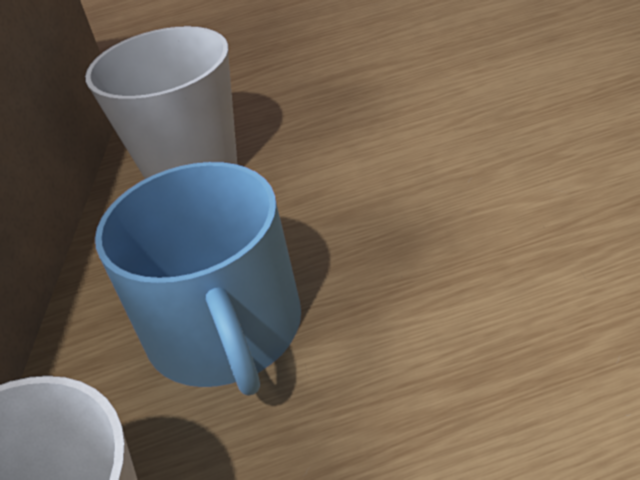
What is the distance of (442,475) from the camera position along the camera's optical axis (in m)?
0.310

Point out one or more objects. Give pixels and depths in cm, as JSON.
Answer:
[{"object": "cup", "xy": [176, 112], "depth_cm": 42.8}]

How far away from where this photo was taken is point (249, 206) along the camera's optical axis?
0.385 m

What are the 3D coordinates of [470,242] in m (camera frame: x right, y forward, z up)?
(0.088, 0.415, -0.001)

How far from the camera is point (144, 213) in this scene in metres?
0.380

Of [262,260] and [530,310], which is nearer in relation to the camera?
[262,260]

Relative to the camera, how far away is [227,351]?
30.4 centimetres

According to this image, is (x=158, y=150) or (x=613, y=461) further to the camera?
(x=158, y=150)

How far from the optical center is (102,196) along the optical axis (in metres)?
0.503

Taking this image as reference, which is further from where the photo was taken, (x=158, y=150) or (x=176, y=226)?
(x=158, y=150)

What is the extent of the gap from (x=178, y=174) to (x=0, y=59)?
0.422ft

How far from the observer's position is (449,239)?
419 mm

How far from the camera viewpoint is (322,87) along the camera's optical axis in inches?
22.52

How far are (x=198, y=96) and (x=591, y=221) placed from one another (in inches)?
9.62

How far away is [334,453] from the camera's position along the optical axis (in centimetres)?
32.5

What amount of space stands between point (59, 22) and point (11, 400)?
31.1cm

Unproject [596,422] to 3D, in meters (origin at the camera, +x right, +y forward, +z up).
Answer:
(0.124, 0.318, -0.082)

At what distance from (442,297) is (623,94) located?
0.233 meters
